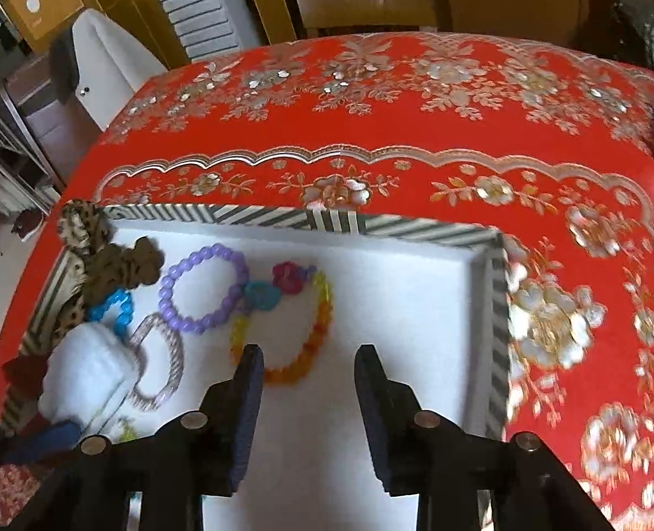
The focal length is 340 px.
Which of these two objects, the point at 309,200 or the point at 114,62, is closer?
the point at 309,200

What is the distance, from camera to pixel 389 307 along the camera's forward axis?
194 millimetres

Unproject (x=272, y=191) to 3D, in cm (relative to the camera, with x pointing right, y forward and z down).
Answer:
(-4.2, 26.1, -5.8)

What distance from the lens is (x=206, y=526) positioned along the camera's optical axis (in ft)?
0.474

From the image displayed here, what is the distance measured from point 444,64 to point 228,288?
327mm

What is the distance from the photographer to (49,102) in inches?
23.56

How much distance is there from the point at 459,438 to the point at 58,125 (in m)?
1.030

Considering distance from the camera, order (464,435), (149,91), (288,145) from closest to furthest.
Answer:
(464,435) < (288,145) < (149,91)

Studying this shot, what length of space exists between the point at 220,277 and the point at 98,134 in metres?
0.779

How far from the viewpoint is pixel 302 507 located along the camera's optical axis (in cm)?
14.6

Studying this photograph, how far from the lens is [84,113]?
640mm

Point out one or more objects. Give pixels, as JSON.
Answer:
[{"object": "purple bead bracelet", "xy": [201, 287]}]

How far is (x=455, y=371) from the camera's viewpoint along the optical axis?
169 mm

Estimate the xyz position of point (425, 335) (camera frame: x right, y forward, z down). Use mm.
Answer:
(55, 182, 39)

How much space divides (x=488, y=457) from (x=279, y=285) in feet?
0.543

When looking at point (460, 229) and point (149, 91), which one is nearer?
point (460, 229)

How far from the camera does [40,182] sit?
1547 millimetres

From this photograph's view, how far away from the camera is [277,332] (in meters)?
0.198
